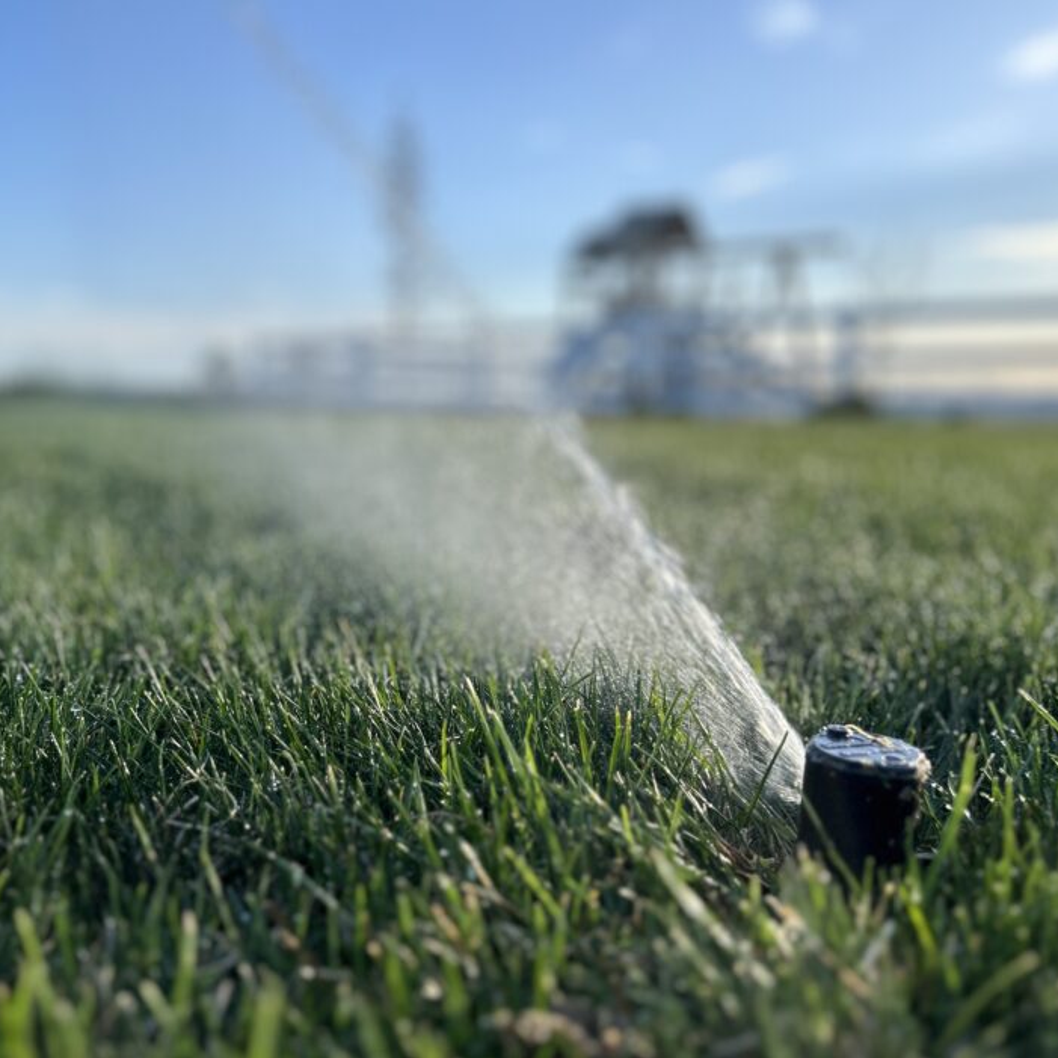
Tell me the distance from the viewpoint to the sprinkler nozzle. Give it in millimetres. 496 mm
The sprinkler nozzle: how wide, in millimetres? 39 mm
